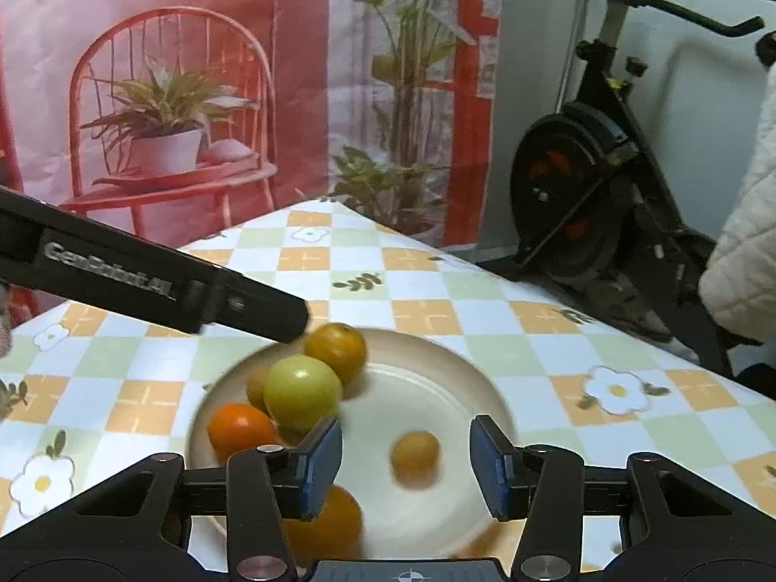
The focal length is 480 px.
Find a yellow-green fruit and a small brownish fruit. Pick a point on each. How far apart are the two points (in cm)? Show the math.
Yellow-green fruit: pixel (302, 392), depth ~ 27.5 cm
Small brownish fruit: pixel (416, 457), depth ~ 26.1 cm
Difference across the image ~ 7.5 cm
Depth difference = 27.5 - 26.1 = 1.4 cm
Total distance = sqrt(difference across the image**2 + depth difference**2) = sqrt(7.5**2 + 1.4**2) = 7.6 cm
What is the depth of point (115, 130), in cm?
74.9
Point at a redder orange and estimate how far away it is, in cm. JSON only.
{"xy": [241, 429], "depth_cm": 25.8}
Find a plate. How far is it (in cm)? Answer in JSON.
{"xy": [460, 379], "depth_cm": 32.5}
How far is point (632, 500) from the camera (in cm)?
7.8
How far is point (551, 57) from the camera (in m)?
1.34
